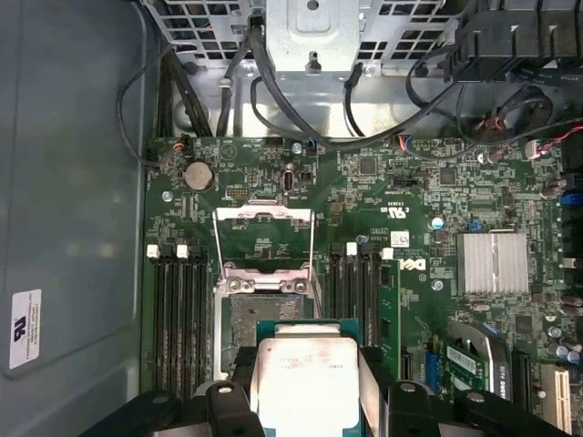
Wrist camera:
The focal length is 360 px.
Compute the norm of the vector from the cpu cover located at column 262, row 238 to point column 537, row 34. No need to be exact. Don't use digits.
Answer: twenty centimetres
Compute the norm of the vector from point column 202, row 149 to point column 480, row 380. No need to be exact. Don't use digits.
Answer: twenty-three centimetres
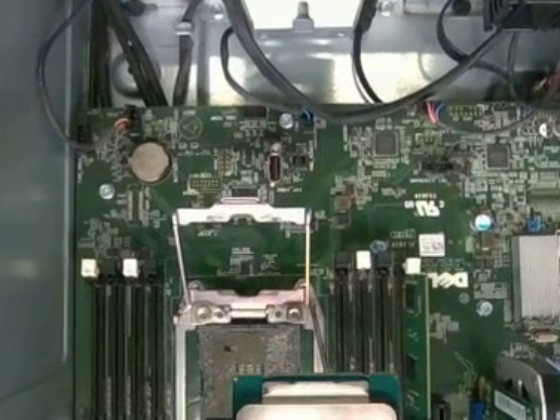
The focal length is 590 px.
Compute the norm of the vector from point column 27, row 122 to the thin silver cpu cover located at column 241, row 242. No need to be exact. Don't use digits.
Answer: twelve centimetres
Compute the norm of the vector from point column 54, row 419 to point column 106, row 39. No need to be exact. Don't use digits.
Answer: twenty centimetres
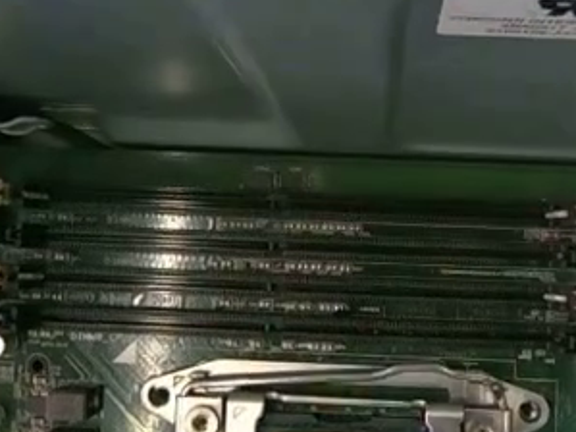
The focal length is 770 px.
Compute the norm of the vector from point column 41, row 423 to point column 291, row 213. No need to be exact. Don't use digits.
Answer: eight centimetres
Compute the norm of the vector from point column 209, row 107 to point column 313, row 197. No need to be exact. Don't use digits.
Answer: five centimetres
